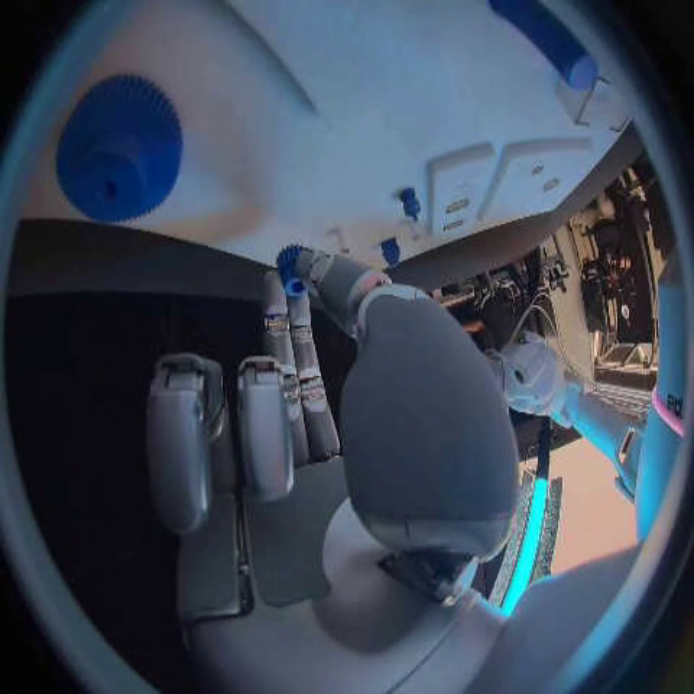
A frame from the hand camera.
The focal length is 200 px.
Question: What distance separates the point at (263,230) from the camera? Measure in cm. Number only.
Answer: 14

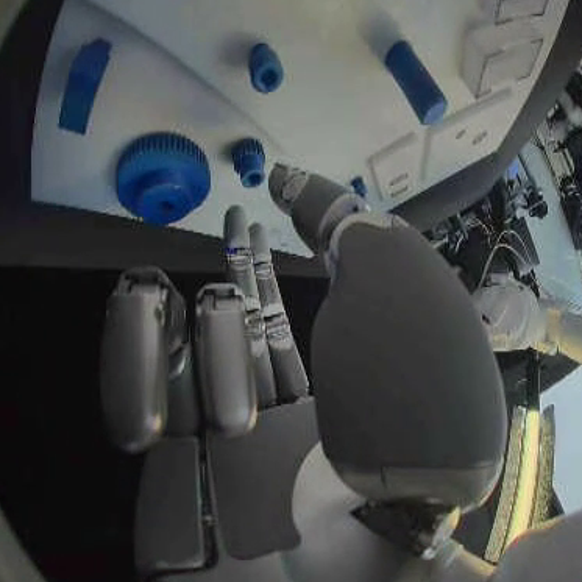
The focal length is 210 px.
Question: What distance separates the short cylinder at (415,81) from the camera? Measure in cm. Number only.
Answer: 7

